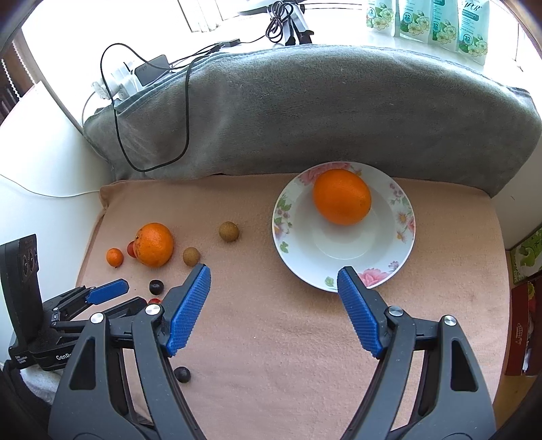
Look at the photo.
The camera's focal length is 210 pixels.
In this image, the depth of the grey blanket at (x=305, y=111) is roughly 20.0cm.
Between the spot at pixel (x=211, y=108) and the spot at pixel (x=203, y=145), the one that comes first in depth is the spot at pixel (x=211, y=108).
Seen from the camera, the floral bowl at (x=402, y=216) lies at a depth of 22.1cm.
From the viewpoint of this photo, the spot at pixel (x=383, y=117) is 18.5cm away.
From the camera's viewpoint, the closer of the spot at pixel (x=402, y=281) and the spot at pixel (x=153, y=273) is the spot at pixel (x=402, y=281).
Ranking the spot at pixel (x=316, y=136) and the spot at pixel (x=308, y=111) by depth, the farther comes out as the spot at pixel (x=316, y=136).
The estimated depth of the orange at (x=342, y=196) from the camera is 21.8cm.
